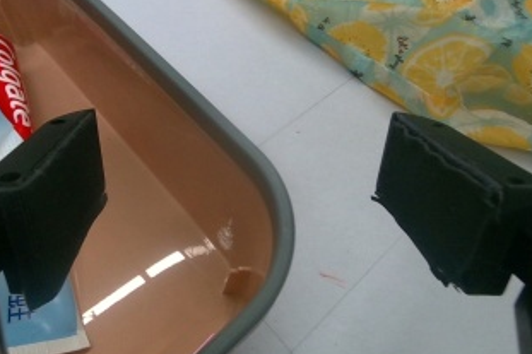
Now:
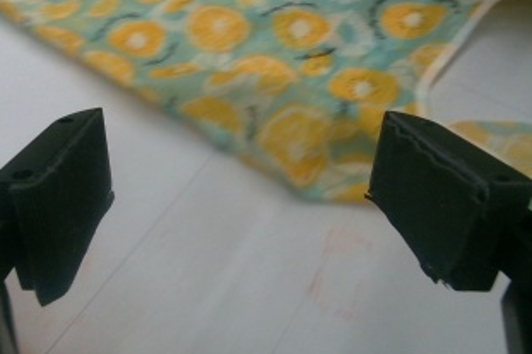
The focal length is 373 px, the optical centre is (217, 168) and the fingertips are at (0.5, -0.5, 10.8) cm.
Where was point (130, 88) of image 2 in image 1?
[283, 8]
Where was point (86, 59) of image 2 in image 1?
out of view
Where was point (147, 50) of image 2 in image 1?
out of view
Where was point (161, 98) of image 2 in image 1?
[313, 19]
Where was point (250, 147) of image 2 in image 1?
[390, 76]
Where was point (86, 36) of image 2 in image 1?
out of view
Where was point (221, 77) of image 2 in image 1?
[380, 5]
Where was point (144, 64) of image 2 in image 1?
out of view
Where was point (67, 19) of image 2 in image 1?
out of view
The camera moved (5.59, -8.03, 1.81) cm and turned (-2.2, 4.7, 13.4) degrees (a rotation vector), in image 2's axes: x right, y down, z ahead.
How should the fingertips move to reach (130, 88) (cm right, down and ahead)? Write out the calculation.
Same point in image 1: (283, 8)
Lens distortion: small
With the camera's turn undone = (283, 8) rotated by (2.2, -4.7, -13.4) degrees = (212, -16)
Disparity in y = -16 - 88 = -104 px
Pixels from centre = -16 - 168 = -184 px
Depth = (focal length * move down - pixels from centre * move ahead) / disparity = (373 * (-8.03) - (-184) * 1.81) / (-104) = (-2995.19 - (-333.04)) / (-104) = -2662.15 / (-104) = 25.6 cm
Right of the camera = (x - centre x) * depth / focal length = (130 - 217) * 25.6 / 373 = -6.0 cm
Down from the camera = (y - centre y) * depth / focal length = (88 - 168) * 25.6 / 373 = -5.5 cm
From the fingertips = (right, down, depth) - fingertips = (-6.0, -5.5, 25.6) - (0.5, -0.5, 10.8) = (-6.5, -5.0, 14.8) cm
Between the fingers? no
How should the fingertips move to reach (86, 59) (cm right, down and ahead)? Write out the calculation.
Same point in image 1: out of view, so can't triangulate
Estimated depth ≈ 27.8 cm
Right of the camera = (x - centre x) * depth / focal length = (86 - 217) * 27.8 / 373 = -9.8 cm
Down from the camera = (y - centre y) * depth / focal length = (59 - 168) * 27.8 / 373 = -8.1 cm
From the fingertips = (right, down, depth) - fingertips = (-9.8, -8.1, 27.8) - (0.5, -0.5, 10.8) = (-10.3, -7.6, 17.0) cm
Between the fingers? no
